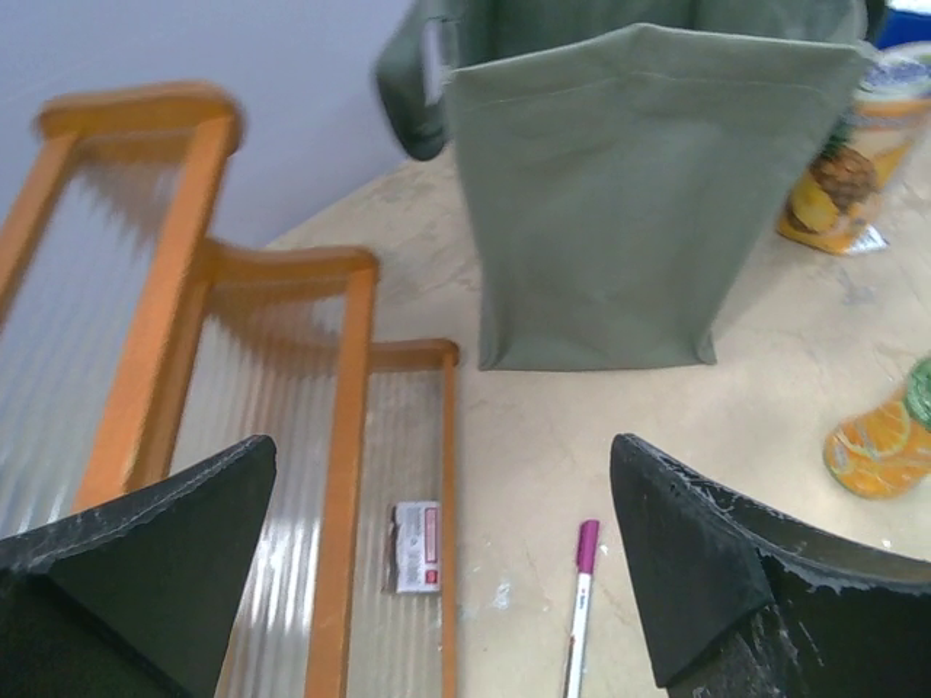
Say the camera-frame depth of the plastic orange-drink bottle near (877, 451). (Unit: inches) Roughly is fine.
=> ~16 inches
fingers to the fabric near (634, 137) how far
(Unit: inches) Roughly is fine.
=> ~10 inches
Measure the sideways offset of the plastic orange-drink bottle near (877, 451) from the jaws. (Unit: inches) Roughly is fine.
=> Right 12 inches
